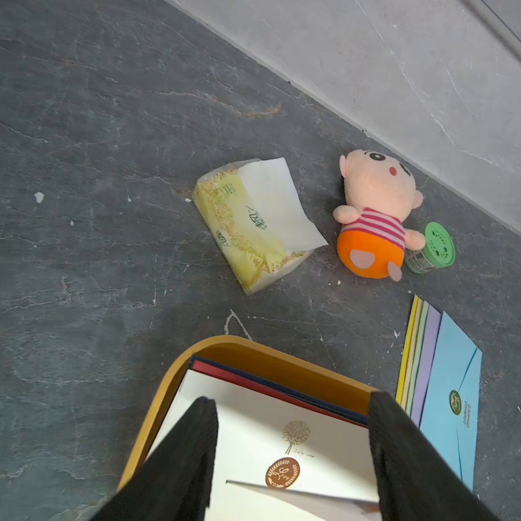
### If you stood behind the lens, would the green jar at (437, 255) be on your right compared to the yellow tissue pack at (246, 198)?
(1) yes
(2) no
(1) yes

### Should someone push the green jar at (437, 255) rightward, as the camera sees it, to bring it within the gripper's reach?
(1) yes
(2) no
(2) no

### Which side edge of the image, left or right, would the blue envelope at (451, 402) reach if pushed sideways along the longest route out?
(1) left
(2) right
(1) left

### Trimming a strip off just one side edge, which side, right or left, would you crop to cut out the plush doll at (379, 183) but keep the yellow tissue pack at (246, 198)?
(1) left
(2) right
(2) right

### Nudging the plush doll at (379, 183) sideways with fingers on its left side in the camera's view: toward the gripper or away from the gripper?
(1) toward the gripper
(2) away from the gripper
(2) away from the gripper

